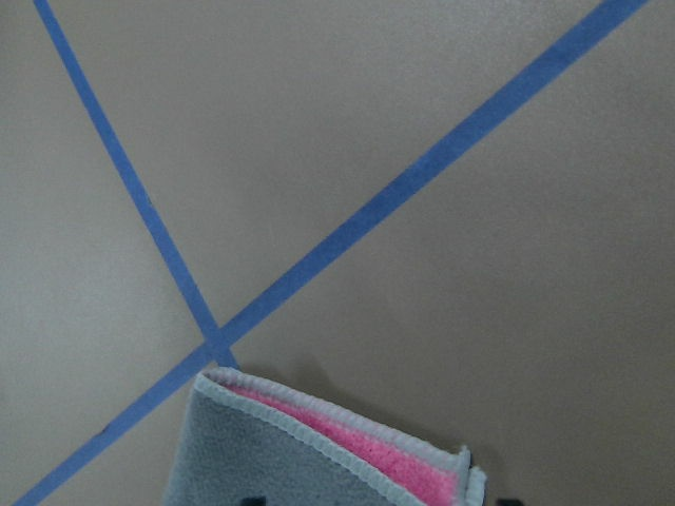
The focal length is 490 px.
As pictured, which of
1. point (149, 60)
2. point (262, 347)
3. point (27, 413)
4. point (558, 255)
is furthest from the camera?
point (27, 413)

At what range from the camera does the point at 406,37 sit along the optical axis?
0.20 meters

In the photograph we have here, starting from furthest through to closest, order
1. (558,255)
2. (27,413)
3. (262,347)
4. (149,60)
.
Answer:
(27,413) > (149,60) > (262,347) > (558,255)

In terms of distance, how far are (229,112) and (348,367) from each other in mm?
134

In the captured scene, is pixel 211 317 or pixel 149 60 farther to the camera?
pixel 149 60

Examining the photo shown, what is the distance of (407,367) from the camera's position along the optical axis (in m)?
0.19

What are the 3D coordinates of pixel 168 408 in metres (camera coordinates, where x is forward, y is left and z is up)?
(0.245, 0.085, -0.079)

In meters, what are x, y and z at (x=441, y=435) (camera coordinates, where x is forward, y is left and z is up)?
(0.181, -0.039, -0.069)

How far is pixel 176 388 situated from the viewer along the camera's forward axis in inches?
9.55

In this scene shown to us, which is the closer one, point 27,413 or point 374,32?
point 374,32

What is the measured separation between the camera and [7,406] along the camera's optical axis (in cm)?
30.7

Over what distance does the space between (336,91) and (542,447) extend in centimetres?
15.9

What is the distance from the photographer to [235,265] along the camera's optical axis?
0.23 metres

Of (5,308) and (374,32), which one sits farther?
(5,308)

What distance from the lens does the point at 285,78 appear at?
0.22m

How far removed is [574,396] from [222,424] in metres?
0.13

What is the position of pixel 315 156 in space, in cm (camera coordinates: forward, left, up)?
(21.3, 1.0, 4.1)

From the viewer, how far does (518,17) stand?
0.18 metres

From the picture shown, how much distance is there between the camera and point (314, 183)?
21.2 centimetres

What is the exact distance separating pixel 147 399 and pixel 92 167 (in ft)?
0.45

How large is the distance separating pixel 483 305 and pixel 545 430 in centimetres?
4.7

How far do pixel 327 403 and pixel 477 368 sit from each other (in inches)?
2.36

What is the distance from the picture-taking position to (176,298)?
0.25 metres
